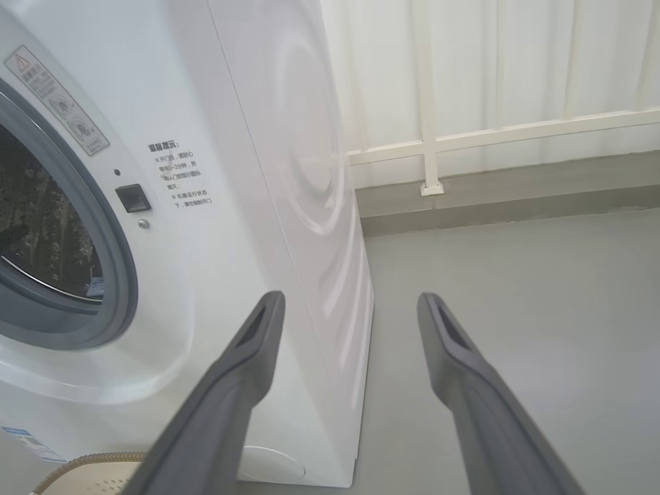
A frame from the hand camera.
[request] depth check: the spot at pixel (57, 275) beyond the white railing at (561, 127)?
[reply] no
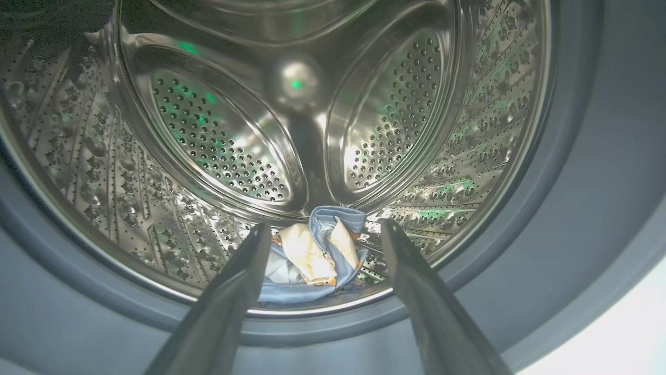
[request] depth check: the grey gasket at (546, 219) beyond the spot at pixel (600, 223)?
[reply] yes
